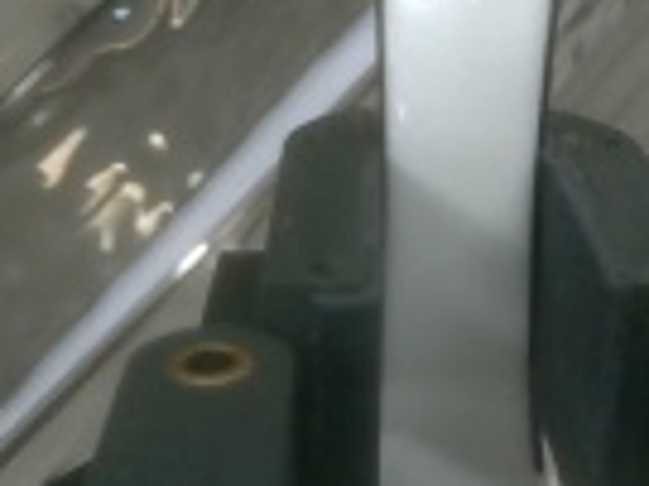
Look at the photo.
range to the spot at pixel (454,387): 90 millimeters
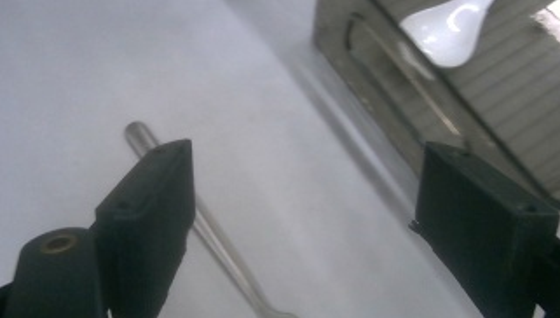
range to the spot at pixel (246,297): 195 millimeters
